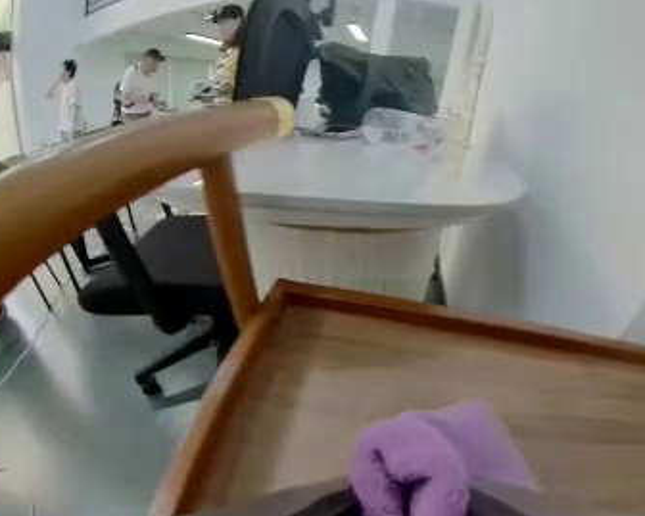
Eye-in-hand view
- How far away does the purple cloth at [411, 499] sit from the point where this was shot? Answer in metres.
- 0.066 m
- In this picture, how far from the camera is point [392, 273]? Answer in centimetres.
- 28.5 cm
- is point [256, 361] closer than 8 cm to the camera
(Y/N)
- N
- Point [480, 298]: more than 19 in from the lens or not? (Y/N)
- Y
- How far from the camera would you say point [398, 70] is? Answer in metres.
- 0.725 m
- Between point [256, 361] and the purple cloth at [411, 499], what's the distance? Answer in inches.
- 4.7 in
